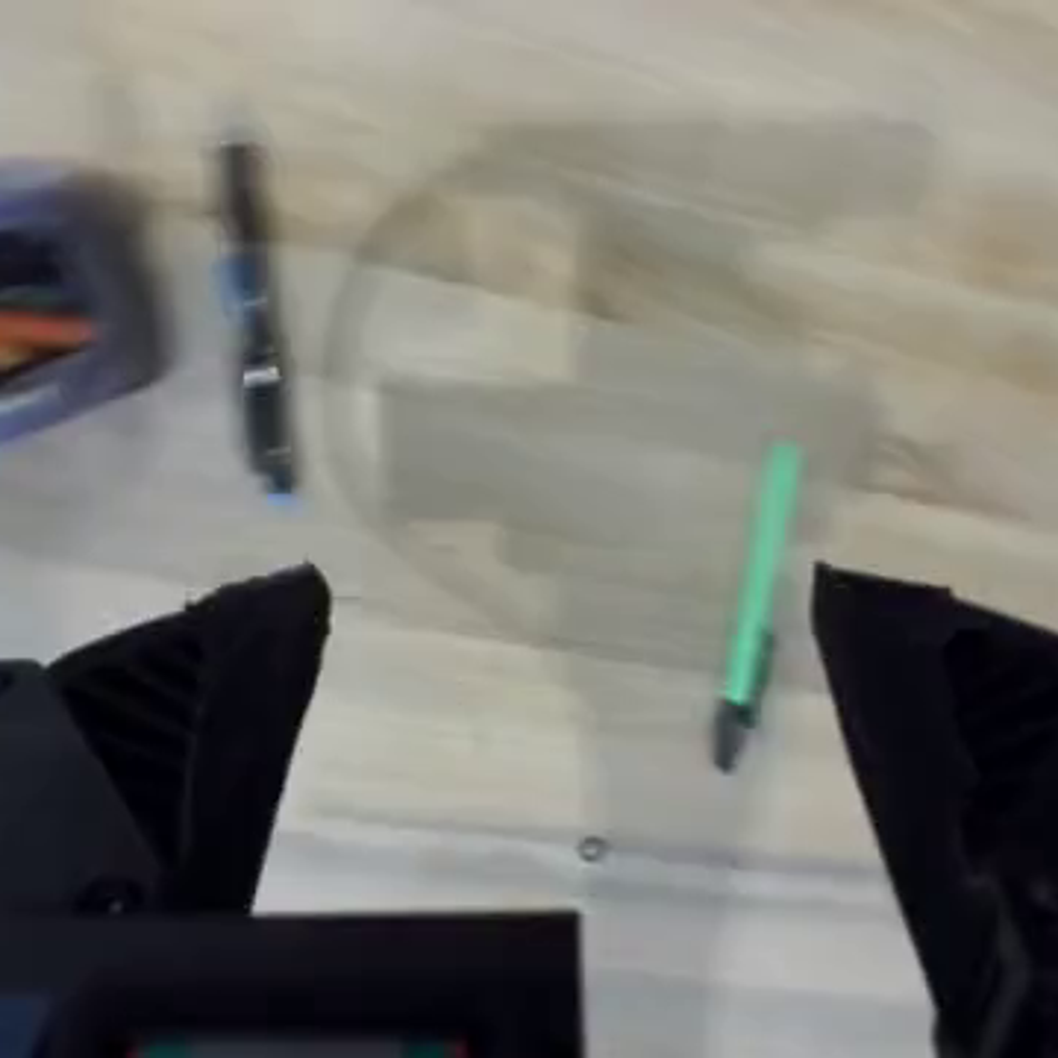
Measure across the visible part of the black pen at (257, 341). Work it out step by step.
Actual size ≈ 13.0 cm
Opposite edges: (234, 142), (275, 495)
Size in the image = sqrt((275 - 234)^2 + (495 - 142)^2) = 355 px
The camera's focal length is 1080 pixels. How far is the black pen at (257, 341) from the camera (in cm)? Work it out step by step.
Distance from the camera = focal length * actual size / size in the image = 1080 * 13.0 / 355 = 39.5 cm
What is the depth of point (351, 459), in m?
0.419
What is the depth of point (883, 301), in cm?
42.7
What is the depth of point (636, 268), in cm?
41.3
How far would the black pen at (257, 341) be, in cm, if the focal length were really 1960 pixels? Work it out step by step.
Distance from the camera = focal length * actual size / size in the image = 1960 * 13.0 / 355 = 71.8 cm
